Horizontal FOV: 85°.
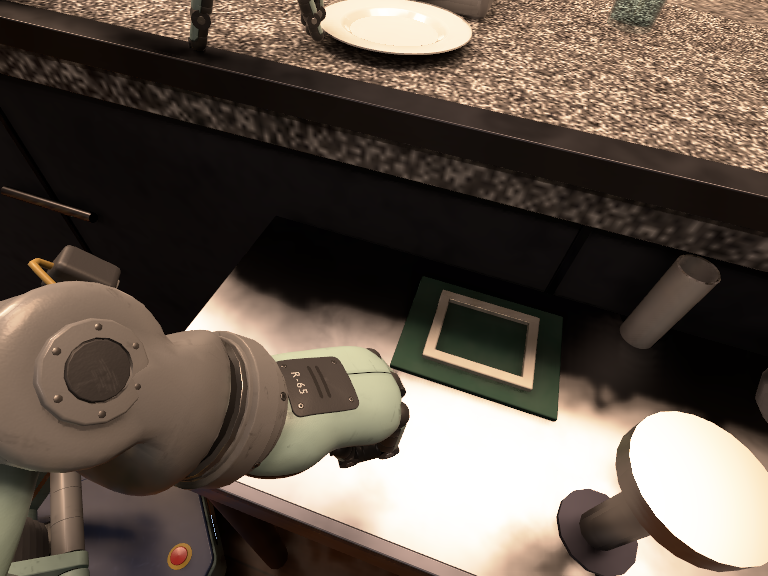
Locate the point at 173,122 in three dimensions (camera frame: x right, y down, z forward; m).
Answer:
(-0.292, -0.229, 0.585)

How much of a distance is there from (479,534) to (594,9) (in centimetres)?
72.4

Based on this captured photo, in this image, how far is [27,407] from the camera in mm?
99

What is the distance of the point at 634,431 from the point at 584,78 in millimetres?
378

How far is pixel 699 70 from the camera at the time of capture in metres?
0.51

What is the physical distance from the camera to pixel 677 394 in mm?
468

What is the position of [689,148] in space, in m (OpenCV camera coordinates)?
(0.275, -0.126, 0.381)

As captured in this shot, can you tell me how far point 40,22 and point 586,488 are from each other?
0.70 metres

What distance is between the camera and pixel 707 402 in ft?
1.52

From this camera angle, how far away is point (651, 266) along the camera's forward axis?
0.51m

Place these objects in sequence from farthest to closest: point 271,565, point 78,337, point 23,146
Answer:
point 271,565 > point 23,146 > point 78,337

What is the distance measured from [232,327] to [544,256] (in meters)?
0.40

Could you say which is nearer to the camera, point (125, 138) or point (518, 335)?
point (518, 335)

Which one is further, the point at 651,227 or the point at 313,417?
the point at 651,227

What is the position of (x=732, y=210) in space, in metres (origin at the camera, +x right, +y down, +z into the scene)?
(0.277, -0.062, 0.335)

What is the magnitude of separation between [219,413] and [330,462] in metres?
0.27

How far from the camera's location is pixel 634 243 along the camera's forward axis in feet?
1.62

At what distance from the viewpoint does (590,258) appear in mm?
529

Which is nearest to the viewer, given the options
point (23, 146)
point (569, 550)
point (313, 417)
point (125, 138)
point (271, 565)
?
point (313, 417)

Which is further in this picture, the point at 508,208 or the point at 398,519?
the point at 508,208

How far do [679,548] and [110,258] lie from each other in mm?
1041

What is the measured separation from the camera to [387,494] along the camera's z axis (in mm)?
378

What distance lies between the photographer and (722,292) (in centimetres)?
50.5
